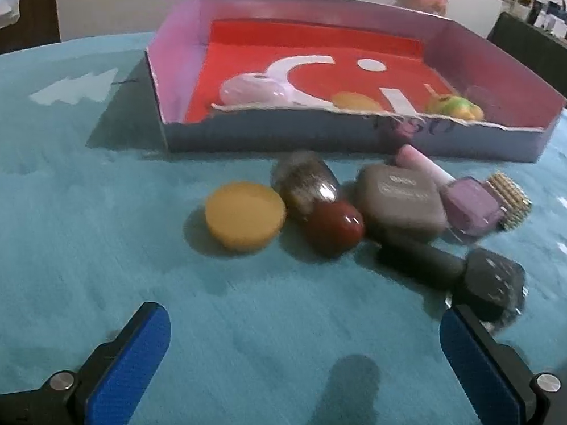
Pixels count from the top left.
What's the distance to the red ball at pixel 332,228 from the camera position in m? Roughly is fine. Number only.
0.16
From this photo, how wide is the red ball at pixel 332,228 in m? Roughly is fine. Number only.
0.03
For the log: distance between the red ball at pixel 332,228 and the pink-walled box at pixel 392,61 in m? Roughly is fine. Number only.
0.30
